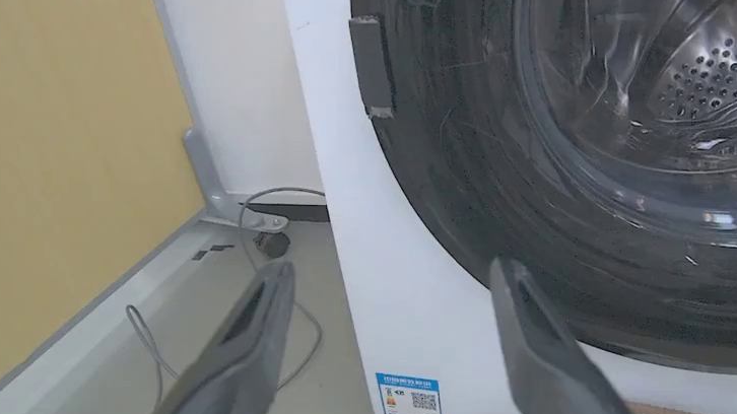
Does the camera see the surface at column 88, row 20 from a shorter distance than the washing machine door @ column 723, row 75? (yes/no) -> No
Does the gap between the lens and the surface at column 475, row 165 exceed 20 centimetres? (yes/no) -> Yes
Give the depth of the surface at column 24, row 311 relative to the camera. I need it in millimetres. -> ~764 millimetres
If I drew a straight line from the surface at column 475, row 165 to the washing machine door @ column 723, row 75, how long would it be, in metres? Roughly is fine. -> ~0.18 metres
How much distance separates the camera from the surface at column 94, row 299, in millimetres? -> ~877 millimetres
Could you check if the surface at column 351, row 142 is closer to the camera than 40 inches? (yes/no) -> Yes
